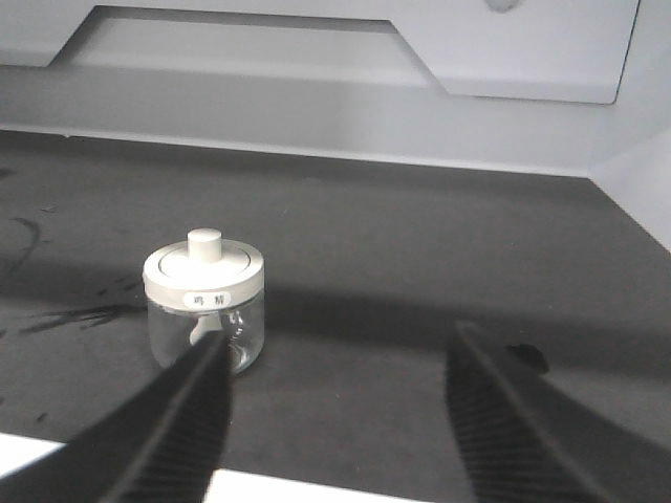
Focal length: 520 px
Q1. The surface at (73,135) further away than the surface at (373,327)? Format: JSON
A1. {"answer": true}

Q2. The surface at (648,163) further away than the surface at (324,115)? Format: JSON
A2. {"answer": false}

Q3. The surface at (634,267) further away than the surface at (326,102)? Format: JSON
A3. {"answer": false}

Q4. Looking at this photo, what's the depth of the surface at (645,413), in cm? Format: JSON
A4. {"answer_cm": 37}

